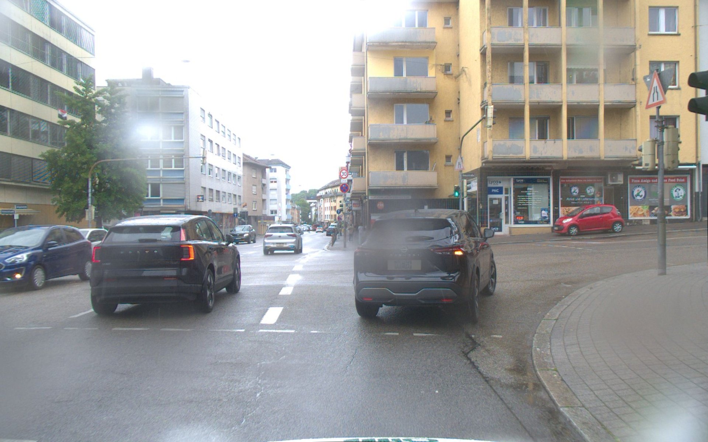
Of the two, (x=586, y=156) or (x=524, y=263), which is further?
(x=586, y=156)

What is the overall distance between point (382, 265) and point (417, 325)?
0.91m

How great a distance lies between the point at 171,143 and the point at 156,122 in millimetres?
2400

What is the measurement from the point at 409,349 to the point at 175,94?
58.4m

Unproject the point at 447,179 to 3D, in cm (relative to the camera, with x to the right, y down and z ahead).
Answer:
(584, -238, 3962)

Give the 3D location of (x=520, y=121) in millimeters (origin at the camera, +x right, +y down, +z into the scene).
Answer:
(9035, -5157, 33588)

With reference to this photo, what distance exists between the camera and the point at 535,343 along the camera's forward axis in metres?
7.37

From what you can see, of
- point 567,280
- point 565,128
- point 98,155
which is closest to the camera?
point 567,280

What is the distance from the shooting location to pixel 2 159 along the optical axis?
4001cm

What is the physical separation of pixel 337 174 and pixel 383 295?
29.6 metres

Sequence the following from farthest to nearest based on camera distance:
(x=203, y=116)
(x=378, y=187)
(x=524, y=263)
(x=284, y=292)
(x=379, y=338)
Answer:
(x=203, y=116)
(x=378, y=187)
(x=524, y=263)
(x=284, y=292)
(x=379, y=338)

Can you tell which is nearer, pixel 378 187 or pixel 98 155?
pixel 378 187

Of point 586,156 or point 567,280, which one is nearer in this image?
point 567,280

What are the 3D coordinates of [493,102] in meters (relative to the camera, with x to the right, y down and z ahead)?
(7.21, -5.95, 32.21)

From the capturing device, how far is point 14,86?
4160cm

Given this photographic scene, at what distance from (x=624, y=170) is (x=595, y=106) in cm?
406

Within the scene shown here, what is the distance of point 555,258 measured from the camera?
17768mm

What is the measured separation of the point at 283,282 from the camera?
14052 mm

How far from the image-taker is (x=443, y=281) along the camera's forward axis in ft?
26.0

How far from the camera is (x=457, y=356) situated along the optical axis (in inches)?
307

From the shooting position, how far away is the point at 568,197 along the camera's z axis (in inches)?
1537

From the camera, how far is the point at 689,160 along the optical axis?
34.0 meters

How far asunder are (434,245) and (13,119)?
43971 mm
